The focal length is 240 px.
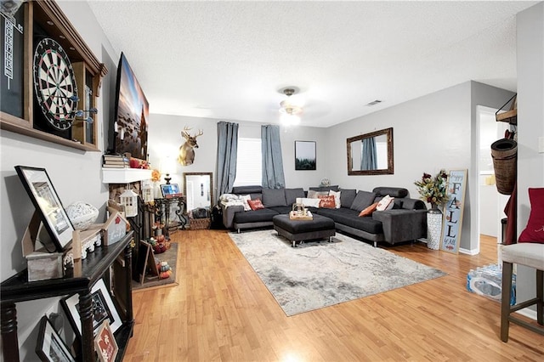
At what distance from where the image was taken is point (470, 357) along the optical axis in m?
1.56

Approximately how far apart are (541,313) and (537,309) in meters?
0.03

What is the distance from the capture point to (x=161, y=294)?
7.98ft

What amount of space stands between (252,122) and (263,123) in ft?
0.93

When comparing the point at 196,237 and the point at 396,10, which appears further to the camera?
the point at 196,237

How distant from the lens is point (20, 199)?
1054 mm

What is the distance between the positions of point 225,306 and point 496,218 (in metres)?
5.26

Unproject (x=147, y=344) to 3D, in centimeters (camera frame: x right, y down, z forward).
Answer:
(-90, 118, 171)

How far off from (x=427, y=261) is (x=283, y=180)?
12.5 feet

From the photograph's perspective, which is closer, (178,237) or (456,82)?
(456,82)

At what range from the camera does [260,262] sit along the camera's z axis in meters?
3.28

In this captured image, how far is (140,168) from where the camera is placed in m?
2.94

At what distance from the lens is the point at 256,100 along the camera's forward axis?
438 cm

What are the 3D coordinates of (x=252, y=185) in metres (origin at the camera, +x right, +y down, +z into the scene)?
(-0.50, 0.12, 6.22)

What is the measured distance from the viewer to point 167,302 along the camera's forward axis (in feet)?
7.45

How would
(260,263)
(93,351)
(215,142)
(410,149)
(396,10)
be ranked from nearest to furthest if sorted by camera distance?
1. (93,351)
2. (396,10)
3. (260,263)
4. (410,149)
5. (215,142)

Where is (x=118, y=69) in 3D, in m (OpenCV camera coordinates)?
(-1.39, -1.01, 2.15)

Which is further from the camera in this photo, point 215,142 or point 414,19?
point 215,142

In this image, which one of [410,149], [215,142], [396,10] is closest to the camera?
[396,10]

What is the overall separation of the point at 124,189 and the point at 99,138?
75 cm

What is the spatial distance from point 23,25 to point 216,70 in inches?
87.2

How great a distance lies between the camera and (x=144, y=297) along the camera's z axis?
2.36 meters

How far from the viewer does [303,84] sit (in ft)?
11.8
